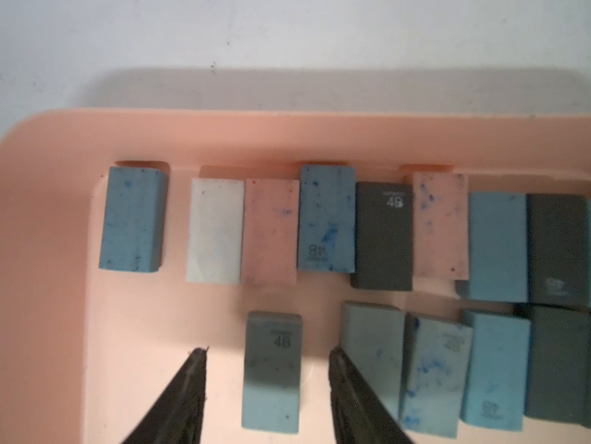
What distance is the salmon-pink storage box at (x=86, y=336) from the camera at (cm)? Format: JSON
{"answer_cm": 12.1}
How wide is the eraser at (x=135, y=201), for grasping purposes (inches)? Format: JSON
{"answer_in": 1.0}
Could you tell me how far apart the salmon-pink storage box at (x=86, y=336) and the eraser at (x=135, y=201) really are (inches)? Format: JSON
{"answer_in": 2.7}
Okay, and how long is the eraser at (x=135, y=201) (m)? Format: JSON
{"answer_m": 0.044}
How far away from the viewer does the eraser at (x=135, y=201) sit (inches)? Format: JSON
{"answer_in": 4.4}
